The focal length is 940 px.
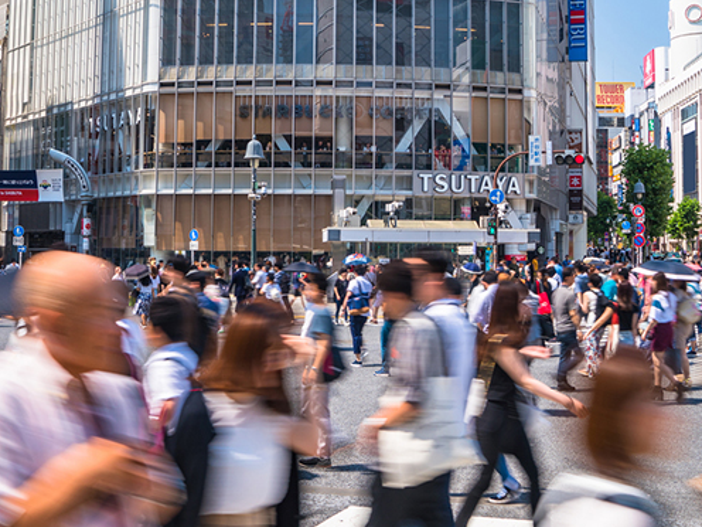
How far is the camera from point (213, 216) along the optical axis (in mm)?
46793

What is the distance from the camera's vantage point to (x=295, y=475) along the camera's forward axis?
419 cm

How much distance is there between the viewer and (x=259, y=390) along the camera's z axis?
367cm

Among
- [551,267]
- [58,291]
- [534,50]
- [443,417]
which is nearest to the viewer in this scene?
[58,291]

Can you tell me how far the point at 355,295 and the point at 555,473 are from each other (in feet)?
38.7

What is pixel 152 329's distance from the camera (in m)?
5.59

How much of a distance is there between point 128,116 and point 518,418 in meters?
46.1

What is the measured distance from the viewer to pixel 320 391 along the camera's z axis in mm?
8505

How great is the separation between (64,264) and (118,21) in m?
51.3

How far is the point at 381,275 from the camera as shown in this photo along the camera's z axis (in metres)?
6.02

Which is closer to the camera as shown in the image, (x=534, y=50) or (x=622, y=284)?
(x=622, y=284)

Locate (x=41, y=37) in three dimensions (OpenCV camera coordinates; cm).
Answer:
(-1991, -1452, 5880)

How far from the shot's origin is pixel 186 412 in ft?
11.6

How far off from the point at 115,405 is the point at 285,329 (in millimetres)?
1863

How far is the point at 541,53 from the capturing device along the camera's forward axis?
50.6 m

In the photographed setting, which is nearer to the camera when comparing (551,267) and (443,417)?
(443,417)

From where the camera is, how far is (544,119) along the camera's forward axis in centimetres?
5113

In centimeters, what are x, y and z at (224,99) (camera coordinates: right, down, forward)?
(-641, -827, 4677)

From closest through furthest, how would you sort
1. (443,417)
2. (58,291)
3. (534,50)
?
(58,291)
(443,417)
(534,50)

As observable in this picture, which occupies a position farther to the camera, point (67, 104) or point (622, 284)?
point (67, 104)

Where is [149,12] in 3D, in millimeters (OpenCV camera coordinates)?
(-10483, -13052, 47626)

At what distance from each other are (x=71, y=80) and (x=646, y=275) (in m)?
46.7

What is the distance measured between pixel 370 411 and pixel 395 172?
34.7 meters
